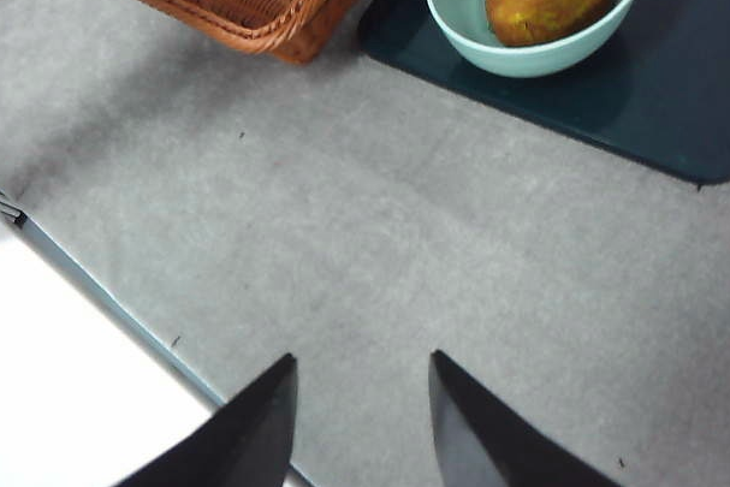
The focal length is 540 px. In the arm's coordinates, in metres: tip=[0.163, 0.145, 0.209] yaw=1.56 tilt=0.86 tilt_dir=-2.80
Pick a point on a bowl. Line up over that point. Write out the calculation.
Bowl: pixel (473, 28)
Spot straight below the gripper: (491, 438)
Offset right in the image ≈ 0.014 m, after correcting for the viewing angle (in raw pixels, the point is left of the landing spot)
Offset up in the image ≈ 0.244 m
Image right, in the arm's axes = (cos(yaw), sin(yaw)) = (cos(1.56), sin(1.56)) = (0.011, 1.000)
Image up, in the arm's axes = (-sin(yaw), cos(yaw)) = (-1.000, 0.011)
Move = offset right × image right + offset up × image up = 0.014 × (0.011, 1.000) + 0.244 × (-1.000, 0.011) = (-0.244, 0.017) m
Goal = tip + move = (0.163, 0.145) + (-0.244, 0.017) = (-0.081, 0.162) m
Length of the move = √((-0.244)² + 0.017²) = 0.245 m
Lined up already (within 0.02 m)? 0.245 ≥ 0.02, so no
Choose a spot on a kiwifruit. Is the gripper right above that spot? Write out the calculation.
Kiwifruit: pixel (549, 0)
Spot straight below the gripper: (491, 438)
Offset right in the image ≈ 0.060 m
Offset up in the image ≈ 0.226 m
Image right, in the arm's axes = (cos(yaw), sin(yaw)) = (cos(1.56), sin(1.56)) = (0.011, 1.000)
Image up, in the arm's axes = (-sin(yaw), cos(yaw)) = (-1.000, 0.011)
Move = offset right × image right + offset up × image up = 0.060 × (0.011, 1.000) + 0.226 × (-1.000, 0.011) = (-0.225, 0.062) m
Goal = tip + move = (0.163, 0.145) + (-0.225, 0.062) = (-0.062, 0.207) m
Length of the move = √((-0.225)² + 0.062²) = 0.233 m
Lined up (within 0.02 m)? 0.233 ≥ 0.02, so no
